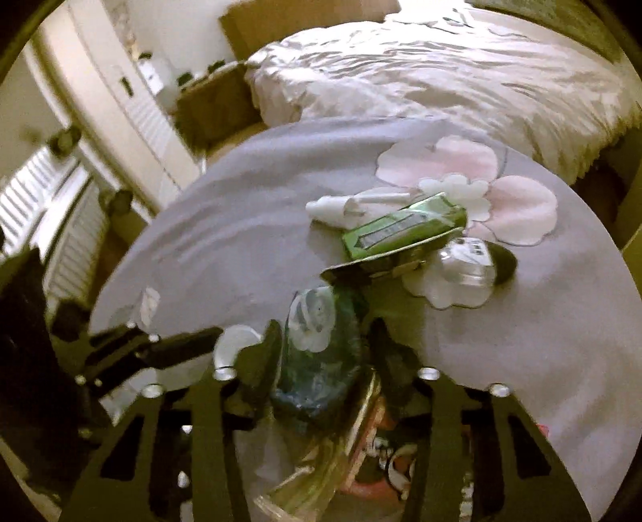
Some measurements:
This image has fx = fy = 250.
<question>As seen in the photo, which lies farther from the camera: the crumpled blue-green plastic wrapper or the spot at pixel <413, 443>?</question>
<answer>The crumpled blue-green plastic wrapper is the farther one.</answer>
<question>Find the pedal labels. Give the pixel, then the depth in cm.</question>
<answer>I can't spot any pedal labels.</answer>
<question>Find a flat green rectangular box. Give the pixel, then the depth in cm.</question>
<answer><401, 231>, 14.4 cm</answer>
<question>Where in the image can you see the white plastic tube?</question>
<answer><353, 204></answer>
